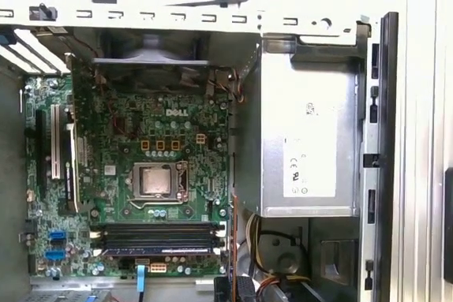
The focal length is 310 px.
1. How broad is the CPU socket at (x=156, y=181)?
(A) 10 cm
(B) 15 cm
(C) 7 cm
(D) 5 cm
(D)
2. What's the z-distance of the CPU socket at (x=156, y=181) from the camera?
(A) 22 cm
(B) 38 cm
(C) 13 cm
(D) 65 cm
(B)
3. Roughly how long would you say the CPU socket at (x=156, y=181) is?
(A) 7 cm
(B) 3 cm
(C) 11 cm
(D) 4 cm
(A)
